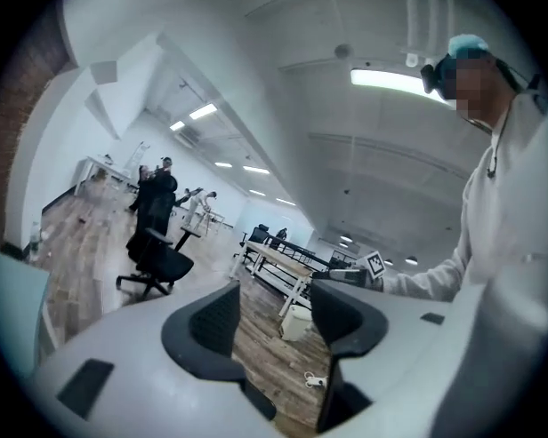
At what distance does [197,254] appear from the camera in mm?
2631

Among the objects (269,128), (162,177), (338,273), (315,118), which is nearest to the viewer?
(338,273)

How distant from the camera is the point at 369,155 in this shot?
2.454 meters

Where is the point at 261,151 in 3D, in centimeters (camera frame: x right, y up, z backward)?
(-20.1, 106.2, -196.7)

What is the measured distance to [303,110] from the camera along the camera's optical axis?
2176mm

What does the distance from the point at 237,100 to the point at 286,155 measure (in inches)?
51.80

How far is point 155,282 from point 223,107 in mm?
2053

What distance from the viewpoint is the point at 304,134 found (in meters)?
2.558

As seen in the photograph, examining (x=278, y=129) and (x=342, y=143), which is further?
(x=342, y=143)

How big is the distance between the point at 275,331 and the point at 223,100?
2.847m

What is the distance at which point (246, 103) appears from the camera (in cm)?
134.0

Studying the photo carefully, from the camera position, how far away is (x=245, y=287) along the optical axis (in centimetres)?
232.3

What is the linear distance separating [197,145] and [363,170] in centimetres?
647.0

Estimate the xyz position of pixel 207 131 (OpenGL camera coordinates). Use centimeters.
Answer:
(-243.5, 323.4, -410.9)

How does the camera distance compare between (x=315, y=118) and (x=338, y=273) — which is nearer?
(x=338, y=273)

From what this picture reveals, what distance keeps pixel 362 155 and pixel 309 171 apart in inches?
54.05

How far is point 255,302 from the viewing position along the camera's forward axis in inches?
77.22

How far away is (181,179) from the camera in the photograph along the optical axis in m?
5.329

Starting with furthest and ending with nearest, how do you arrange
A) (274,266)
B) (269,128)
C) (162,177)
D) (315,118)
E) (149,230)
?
(274,266) → (315,118) → (269,128) → (162,177) → (149,230)

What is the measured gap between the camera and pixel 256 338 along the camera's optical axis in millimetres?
1209

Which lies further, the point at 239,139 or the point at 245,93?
the point at 239,139

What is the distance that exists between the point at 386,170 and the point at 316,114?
2081mm

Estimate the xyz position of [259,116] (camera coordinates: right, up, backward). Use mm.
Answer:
(-200, 1406, -1572)
